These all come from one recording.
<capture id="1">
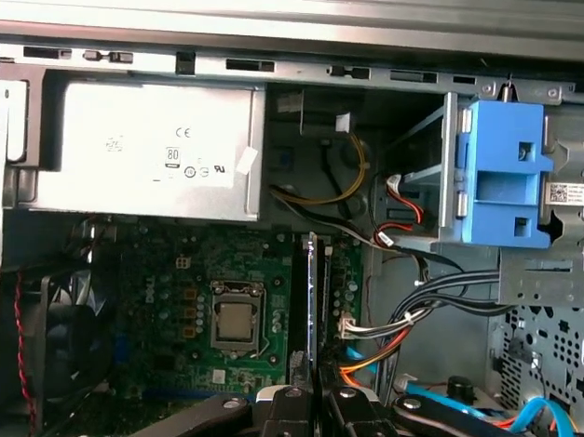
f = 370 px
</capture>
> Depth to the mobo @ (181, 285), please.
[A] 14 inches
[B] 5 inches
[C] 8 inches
[A]
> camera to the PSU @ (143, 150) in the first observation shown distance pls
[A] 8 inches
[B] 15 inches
[A]
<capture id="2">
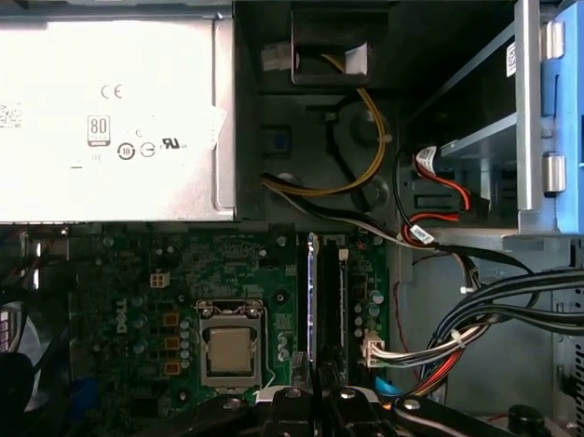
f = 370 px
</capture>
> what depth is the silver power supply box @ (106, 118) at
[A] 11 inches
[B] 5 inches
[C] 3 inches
[B]
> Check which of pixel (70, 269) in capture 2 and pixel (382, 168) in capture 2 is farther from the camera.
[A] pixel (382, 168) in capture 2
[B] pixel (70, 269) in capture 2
[A]
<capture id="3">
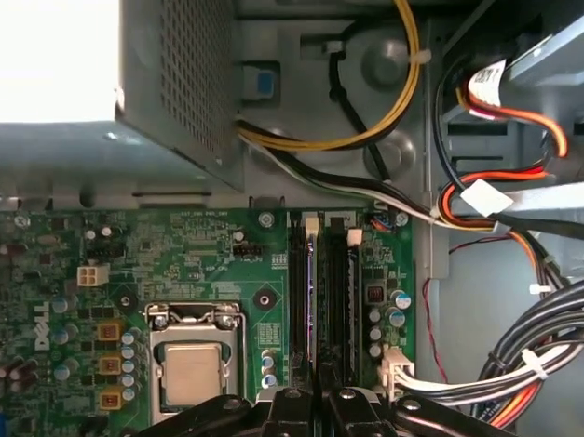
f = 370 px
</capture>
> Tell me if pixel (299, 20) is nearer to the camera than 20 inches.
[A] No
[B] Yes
[B]
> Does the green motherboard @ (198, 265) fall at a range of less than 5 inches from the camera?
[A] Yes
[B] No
[B]
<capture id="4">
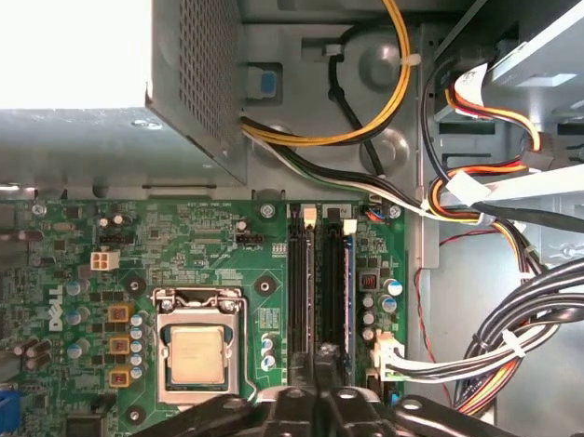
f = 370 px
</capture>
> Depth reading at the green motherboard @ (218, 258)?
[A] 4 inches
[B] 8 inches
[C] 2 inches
[B]
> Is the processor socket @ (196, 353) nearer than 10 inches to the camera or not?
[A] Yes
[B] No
[A]
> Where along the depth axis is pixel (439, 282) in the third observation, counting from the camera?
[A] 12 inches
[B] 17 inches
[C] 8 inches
[C]
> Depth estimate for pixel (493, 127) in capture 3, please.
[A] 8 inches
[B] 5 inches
[A]
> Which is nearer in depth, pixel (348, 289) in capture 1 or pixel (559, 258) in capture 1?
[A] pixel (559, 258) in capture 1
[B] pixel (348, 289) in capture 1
[A]
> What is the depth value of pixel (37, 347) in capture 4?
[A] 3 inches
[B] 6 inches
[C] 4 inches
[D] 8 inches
[D]
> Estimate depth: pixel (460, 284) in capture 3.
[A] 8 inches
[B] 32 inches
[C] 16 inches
[A]
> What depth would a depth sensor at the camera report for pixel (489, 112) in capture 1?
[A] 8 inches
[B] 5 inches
[A]
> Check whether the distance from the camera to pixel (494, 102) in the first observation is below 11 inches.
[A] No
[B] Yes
[B]
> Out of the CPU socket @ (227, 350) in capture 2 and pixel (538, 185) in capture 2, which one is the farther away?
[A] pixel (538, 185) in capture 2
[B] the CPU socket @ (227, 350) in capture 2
[B]
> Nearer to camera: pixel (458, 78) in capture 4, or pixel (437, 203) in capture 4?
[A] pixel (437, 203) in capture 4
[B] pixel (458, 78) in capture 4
[B]
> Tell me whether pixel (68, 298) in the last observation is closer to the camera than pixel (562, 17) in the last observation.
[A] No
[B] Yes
[A]
